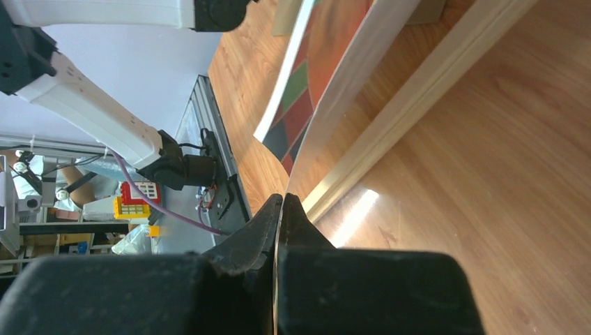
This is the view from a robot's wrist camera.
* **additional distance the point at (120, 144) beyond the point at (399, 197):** 18.7 centimeters
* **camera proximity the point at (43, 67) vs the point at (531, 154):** The point at (531, 154)
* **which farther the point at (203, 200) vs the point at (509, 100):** The point at (203, 200)
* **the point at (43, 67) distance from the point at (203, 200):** 36.7 centimeters
